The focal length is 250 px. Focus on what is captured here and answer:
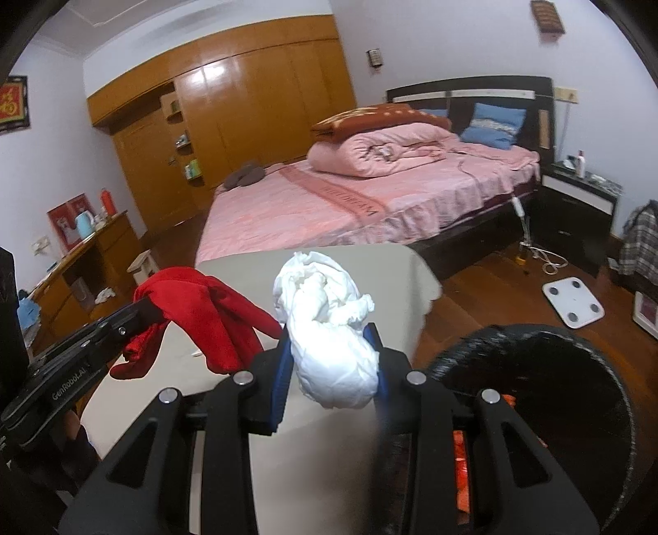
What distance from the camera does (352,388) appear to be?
0.278 feet

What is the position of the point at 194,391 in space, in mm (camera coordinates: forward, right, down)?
(306, -203, 181)

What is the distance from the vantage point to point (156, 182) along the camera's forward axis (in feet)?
9.667

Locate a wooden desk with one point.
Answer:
[82,255]

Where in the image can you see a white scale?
(573, 303)

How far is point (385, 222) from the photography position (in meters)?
0.880

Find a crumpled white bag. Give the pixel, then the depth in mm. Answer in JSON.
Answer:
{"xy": [329, 329], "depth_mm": 96}

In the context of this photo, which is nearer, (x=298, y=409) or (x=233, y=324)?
(x=233, y=324)

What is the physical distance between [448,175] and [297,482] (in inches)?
47.26

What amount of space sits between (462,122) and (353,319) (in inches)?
84.52

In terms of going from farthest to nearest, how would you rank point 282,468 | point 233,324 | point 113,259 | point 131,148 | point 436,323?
point 131,148 → point 113,259 → point 436,323 → point 282,468 → point 233,324

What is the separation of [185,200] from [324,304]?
396.7cm

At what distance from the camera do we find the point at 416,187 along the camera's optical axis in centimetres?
96.2

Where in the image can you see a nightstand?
(575,205)

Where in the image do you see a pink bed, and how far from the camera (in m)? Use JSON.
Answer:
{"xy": [369, 205], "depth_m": 0.905}

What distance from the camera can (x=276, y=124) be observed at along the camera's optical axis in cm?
282.6

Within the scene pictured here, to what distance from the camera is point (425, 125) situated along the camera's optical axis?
3.647 ft

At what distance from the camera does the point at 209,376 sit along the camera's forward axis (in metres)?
0.328

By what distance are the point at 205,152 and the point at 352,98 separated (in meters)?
2.126

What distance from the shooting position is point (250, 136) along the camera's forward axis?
9.143 ft

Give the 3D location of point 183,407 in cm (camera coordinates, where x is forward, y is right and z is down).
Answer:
(6.3, -4.8, 4.5)

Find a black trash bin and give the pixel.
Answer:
(534, 391)

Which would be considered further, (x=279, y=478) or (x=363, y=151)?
(x=363, y=151)
